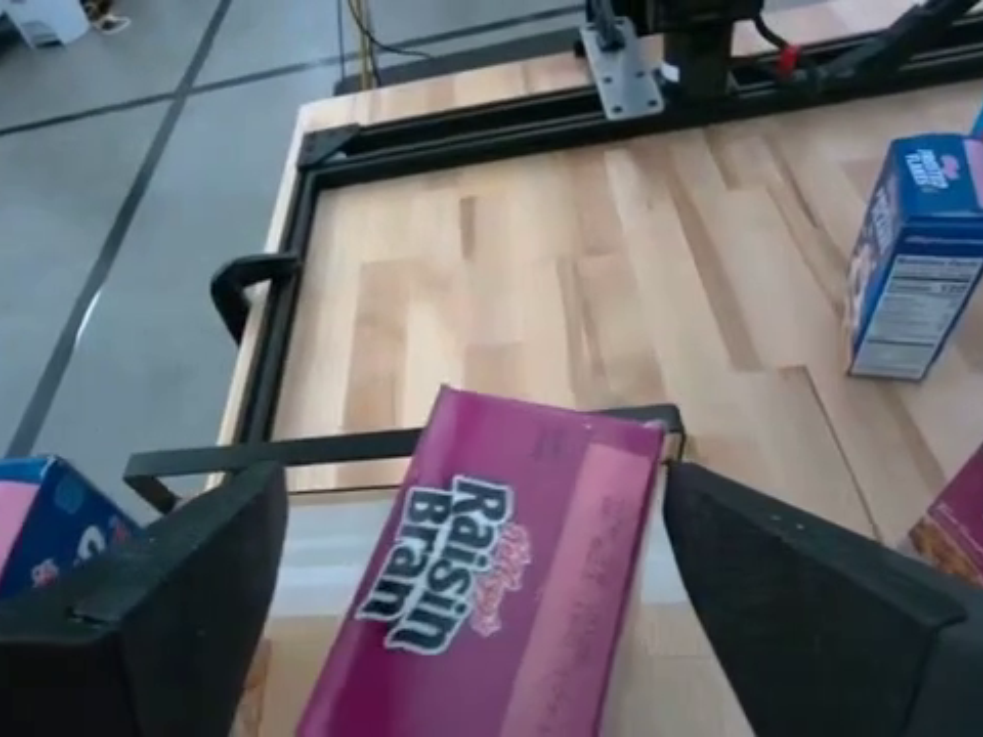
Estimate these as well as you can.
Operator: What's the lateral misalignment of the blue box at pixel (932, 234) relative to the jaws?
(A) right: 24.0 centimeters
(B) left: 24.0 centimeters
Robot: (A) right: 24.0 centimeters
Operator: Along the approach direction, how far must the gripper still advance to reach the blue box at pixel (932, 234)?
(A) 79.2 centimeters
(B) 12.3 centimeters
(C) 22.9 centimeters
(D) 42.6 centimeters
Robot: (C) 22.9 centimeters
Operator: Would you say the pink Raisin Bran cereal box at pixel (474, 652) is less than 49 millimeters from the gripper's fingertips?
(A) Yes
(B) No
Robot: (A) Yes
